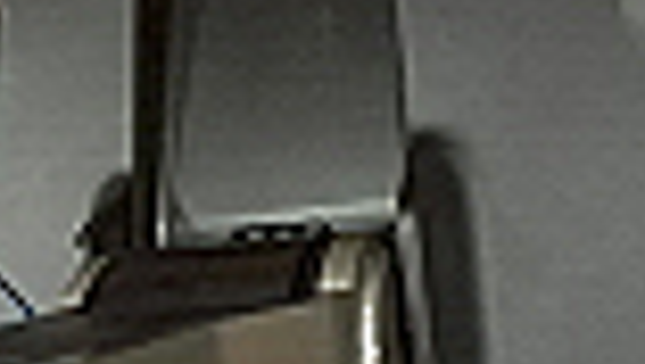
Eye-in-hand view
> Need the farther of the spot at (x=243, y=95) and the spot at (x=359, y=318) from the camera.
spot at (x=243, y=95)
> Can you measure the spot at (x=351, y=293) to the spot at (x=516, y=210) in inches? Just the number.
4.4
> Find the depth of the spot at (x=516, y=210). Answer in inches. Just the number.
15.6
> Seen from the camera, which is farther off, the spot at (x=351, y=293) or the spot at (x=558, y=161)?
spot at (x=558, y=161)
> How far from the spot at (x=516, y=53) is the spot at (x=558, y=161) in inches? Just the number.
2.6
